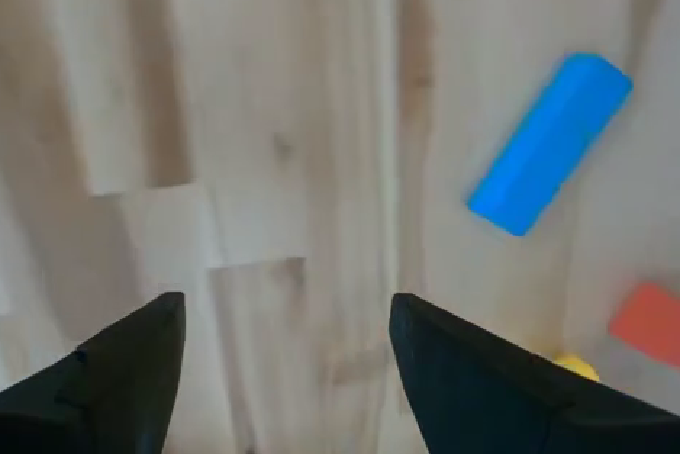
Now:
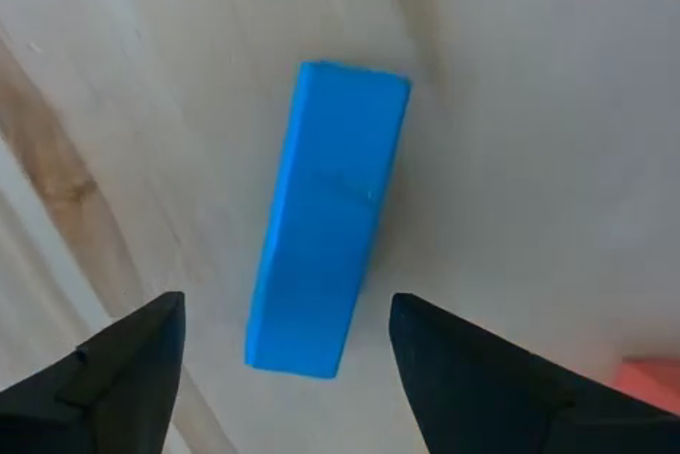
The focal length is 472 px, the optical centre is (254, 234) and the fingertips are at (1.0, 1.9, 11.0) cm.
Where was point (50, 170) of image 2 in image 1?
[410, 61]
